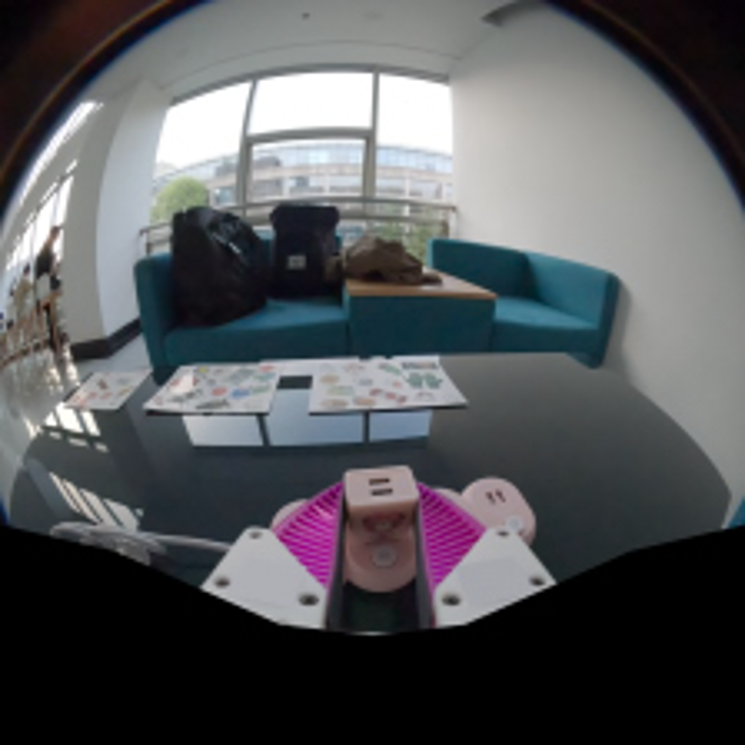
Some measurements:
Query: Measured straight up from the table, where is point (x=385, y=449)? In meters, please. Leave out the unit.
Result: 0.000
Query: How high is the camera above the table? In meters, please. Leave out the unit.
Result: 0.215
